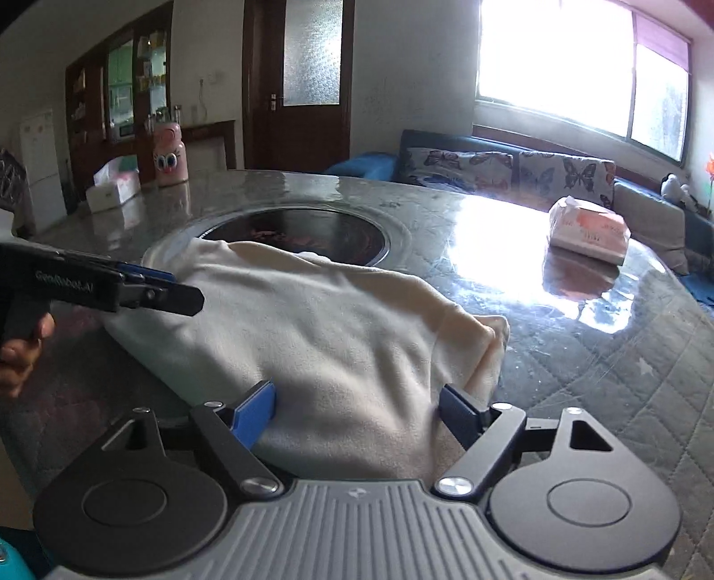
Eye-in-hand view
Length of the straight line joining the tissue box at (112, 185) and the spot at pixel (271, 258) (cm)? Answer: 51.9 centimetres
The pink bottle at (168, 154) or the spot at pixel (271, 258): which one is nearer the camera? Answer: The spot at pixel (271, 258)
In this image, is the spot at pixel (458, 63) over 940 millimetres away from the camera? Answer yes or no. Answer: Yes
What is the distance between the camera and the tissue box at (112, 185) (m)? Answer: 0.502 metres
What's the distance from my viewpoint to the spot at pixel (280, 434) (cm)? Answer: 13.9 centimetres
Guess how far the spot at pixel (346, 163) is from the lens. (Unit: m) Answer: 1.418 metres
